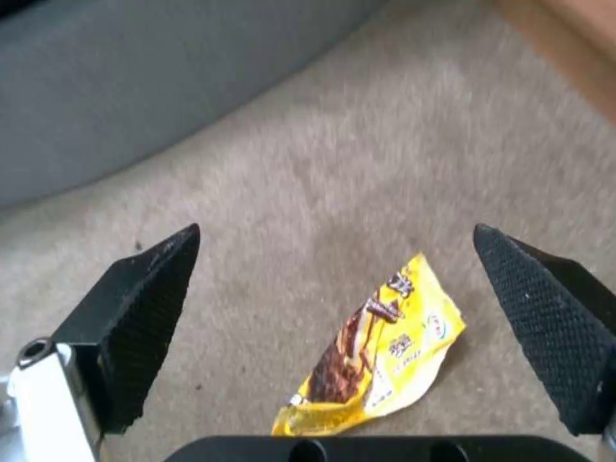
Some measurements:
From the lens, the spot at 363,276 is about 13.4 inches away.
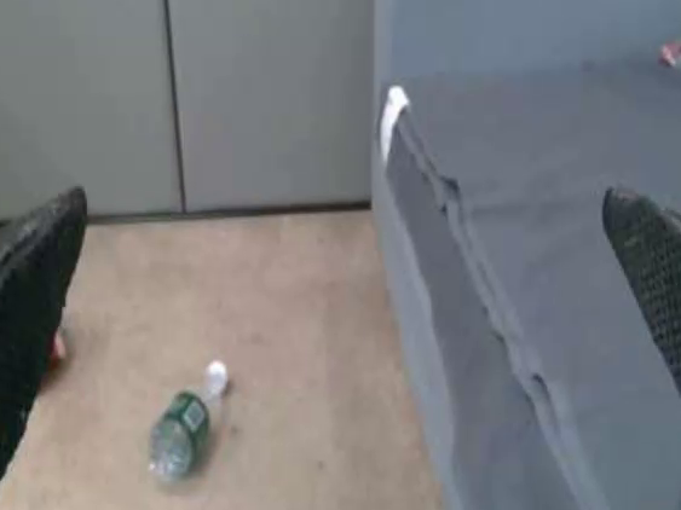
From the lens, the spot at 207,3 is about 44.3 inches away.
